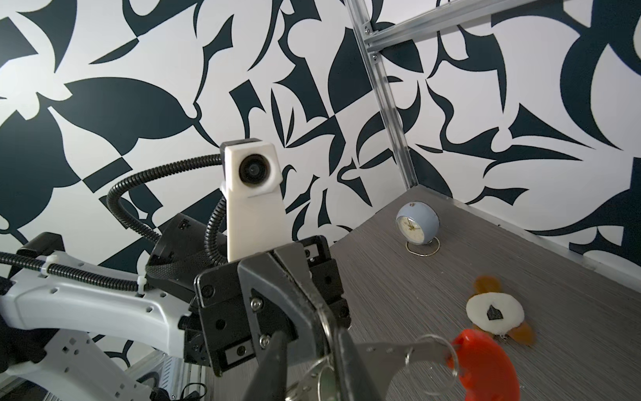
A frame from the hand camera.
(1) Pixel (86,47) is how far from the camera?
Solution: ~49.4cm
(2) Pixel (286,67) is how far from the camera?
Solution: ~63.8cm
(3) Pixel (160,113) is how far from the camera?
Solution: ~57.4cm
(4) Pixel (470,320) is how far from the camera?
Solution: ~46.0cm
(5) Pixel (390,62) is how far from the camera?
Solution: ~66.3cm
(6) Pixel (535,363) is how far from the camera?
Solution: ~38.2cm
